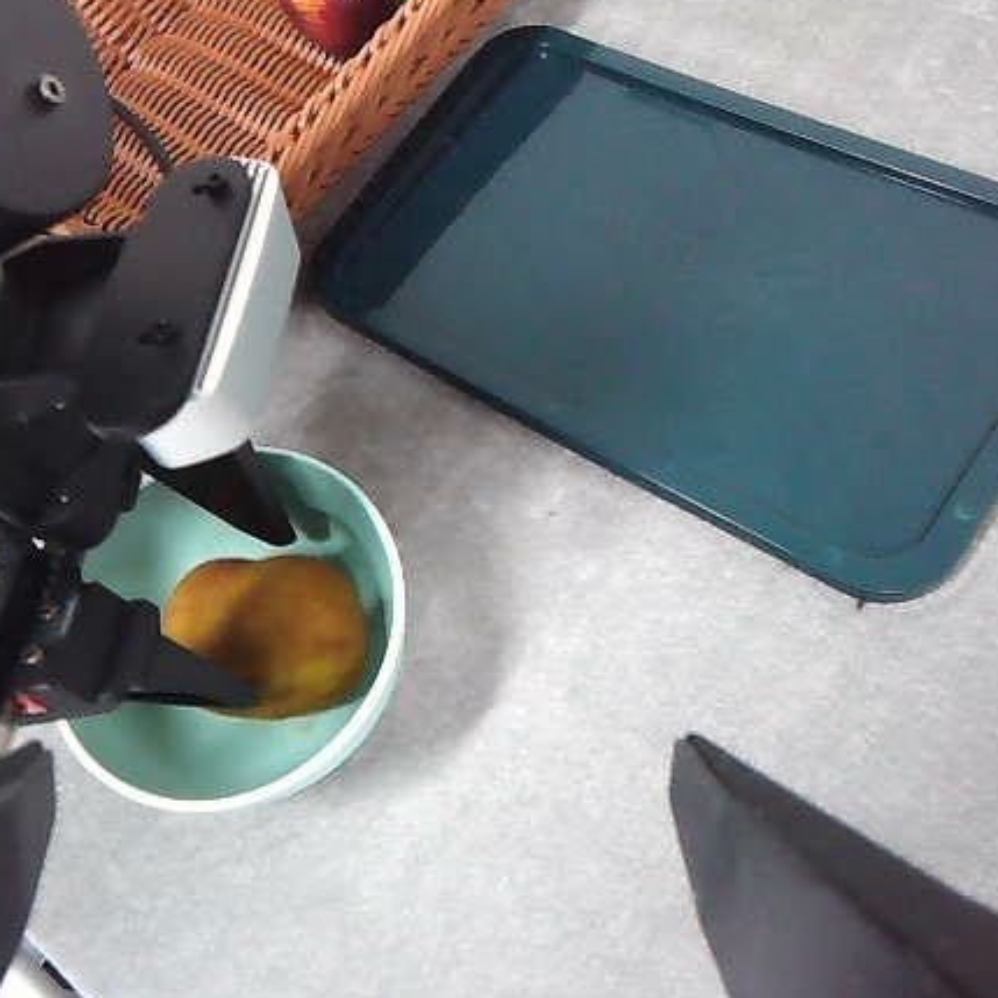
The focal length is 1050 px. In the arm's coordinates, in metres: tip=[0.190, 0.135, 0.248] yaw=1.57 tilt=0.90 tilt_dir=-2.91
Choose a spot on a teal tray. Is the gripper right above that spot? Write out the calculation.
Teal tray: at (717, 294)
Spot straight below the gripper: (570, 967)
Error right in the picture ≈ 0.076 m
Error up in the picture ≈ 0.229 m
Picture right, in the arm's axes = (cos(yaw), sin(yaw)) = (cos(1.57), sin(1.57)) = (0.001, 1.000)
Picture up, in the arm's axes = (-sin(yaw), cos(yaw)) = (-1.000, 0.001)
Move = error right × picture right + error up × picture up = 0.076 × (0.001, 1.000) + 0.229 × (-1.000, 0.001) = (-0.229, 0.076) m
New position = tip + move = (0.190, 0.135) + (-0.229, 0.076) = (-0.039, 0.211) m
Distance to move = √((-0.229)² + 0.076²) = 0.241 m
Lined up (within 0.02 m)? 0.241 ≥ 0.02, so no
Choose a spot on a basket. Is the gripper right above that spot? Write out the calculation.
Basket: at (254, 70)
Spot straight below the gripper: (570, 967)
Error right in the picture ≈ -0.108 m
Error up in the picture ≈ 0.384 m
Picture right, in the arm's axes = (cos(yaw), sin(yaw)) = (cos(1.57), sin(1.57)) = (0.001, 1.000)
Picture up, in the arm's axes = (-sin(yaw), cos(yaw)) = (-1.000, 0.001)
Move = error right × picture right + error up × picture up = -0.108 × (0.001, 1.000) + 0.384 × (-1.000, 0.001) = (-0.384, -0.108) m
New position = tip + move = (0.190, 0.135) + (-0.384, -0.108) = (-0.194, 0.027) m
Distance to move = √((-0.384)² + (-0.108)²) = 0.399 m
Lined up (within 0.02 m)? 0.399 ≥ 0.02, so no
